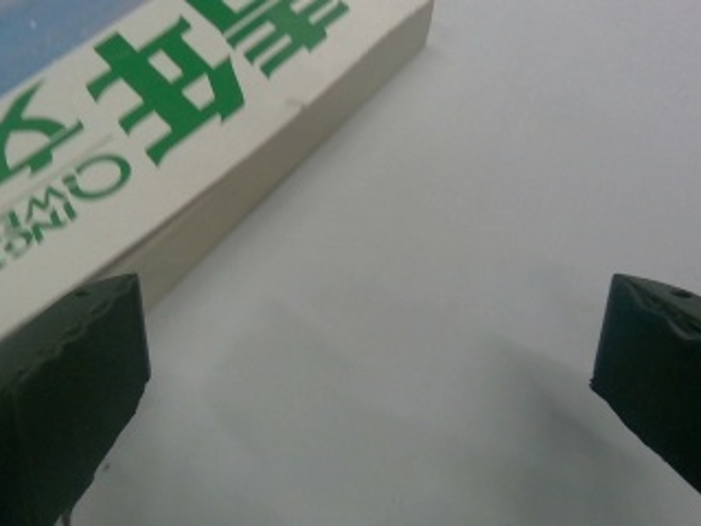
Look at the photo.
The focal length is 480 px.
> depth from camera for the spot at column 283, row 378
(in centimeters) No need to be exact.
Roughly 11 cm from the viewpoint.
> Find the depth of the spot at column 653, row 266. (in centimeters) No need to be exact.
Close to 13 cm.
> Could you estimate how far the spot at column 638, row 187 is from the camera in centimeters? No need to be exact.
Roughly 14 cm.
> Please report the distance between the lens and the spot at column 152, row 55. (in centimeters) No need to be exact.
Close to 14 cm.
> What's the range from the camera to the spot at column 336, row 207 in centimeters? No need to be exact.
14 cm from the camera.
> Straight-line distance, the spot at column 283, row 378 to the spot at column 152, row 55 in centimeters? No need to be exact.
Approximately 10 cm.
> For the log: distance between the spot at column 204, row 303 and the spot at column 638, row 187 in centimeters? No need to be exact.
Close to 13 cm.
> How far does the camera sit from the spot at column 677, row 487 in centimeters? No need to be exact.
Looks like 10 cm.
